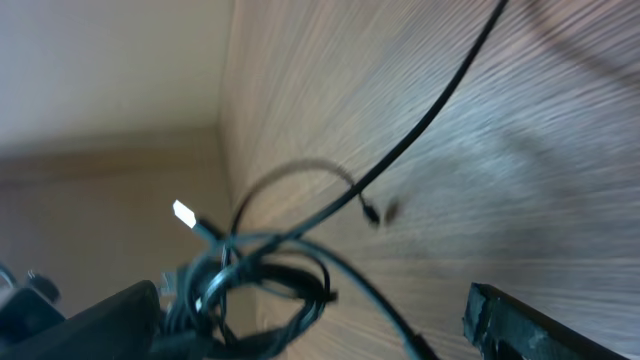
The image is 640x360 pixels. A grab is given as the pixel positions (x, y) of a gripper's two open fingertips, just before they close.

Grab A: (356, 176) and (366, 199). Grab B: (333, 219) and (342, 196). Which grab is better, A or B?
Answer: A

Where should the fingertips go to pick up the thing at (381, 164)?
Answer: [[344, 183], [357, 213]]

